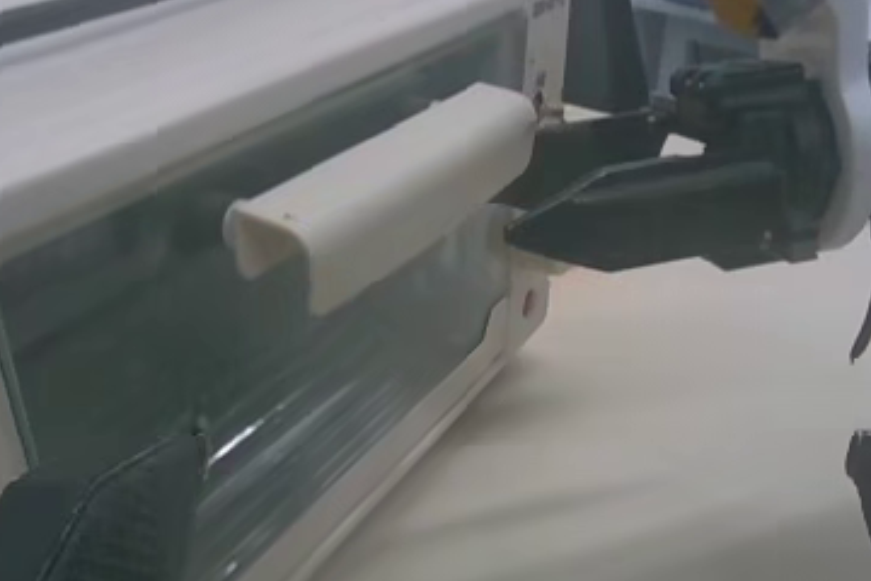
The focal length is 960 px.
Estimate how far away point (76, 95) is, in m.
0.186
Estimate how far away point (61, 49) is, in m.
0.204
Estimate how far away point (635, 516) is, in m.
0.358
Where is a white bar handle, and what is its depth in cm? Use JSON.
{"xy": [366, 209], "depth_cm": 21.5}
